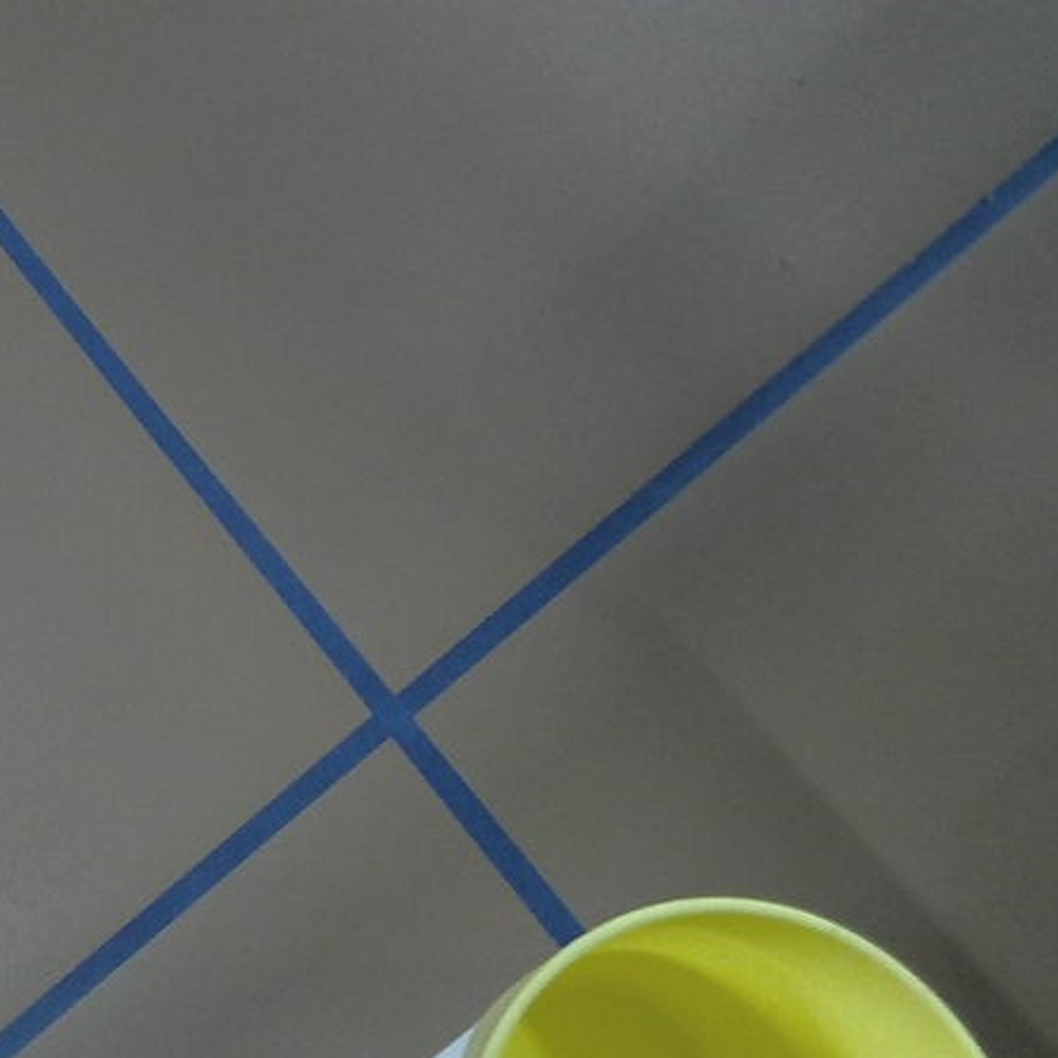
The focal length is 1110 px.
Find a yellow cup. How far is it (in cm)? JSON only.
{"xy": [697, 1021], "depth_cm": 21.5}
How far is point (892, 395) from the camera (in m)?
0.362
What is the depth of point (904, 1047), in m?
0.185
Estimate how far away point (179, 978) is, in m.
0.375
